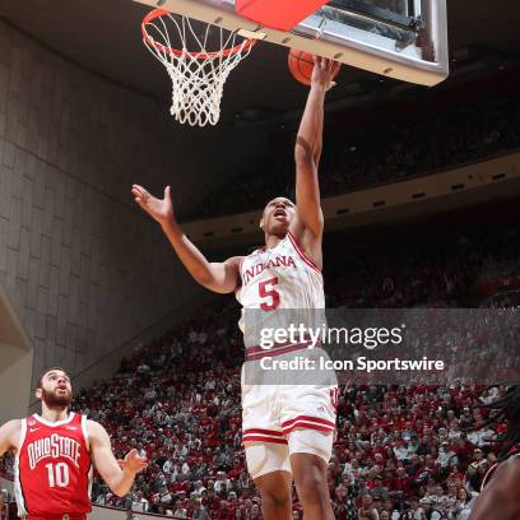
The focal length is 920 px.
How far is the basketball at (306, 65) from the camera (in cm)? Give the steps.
Opposite edges: (288, 53), (337, 74)
Real size: about 30.1 cm
Size in the image = sqrt((337 - 288)^2 + (74 - 53)^2) = 53 px
Depth = focal length * real size / size in the image = 920 * 30.1 / 53 = 522.5 cm
